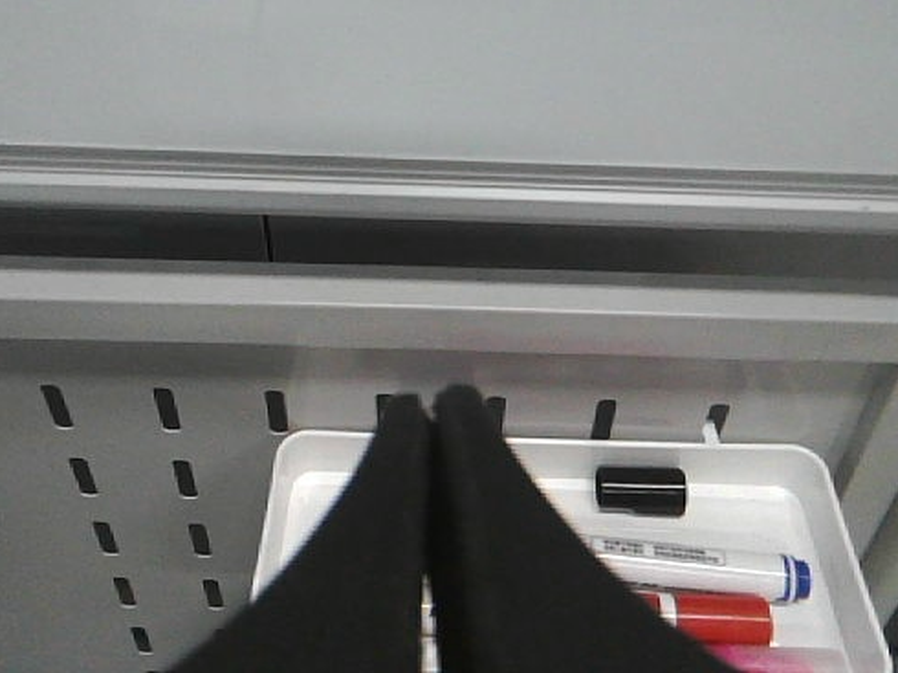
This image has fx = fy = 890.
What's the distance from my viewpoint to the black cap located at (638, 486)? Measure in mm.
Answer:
335
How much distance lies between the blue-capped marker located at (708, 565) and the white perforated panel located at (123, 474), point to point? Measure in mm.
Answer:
223
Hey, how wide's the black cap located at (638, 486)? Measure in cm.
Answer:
1.7
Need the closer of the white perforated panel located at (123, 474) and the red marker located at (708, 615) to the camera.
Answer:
red marker
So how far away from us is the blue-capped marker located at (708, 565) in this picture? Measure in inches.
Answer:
12.0
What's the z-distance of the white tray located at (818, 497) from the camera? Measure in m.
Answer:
0.327
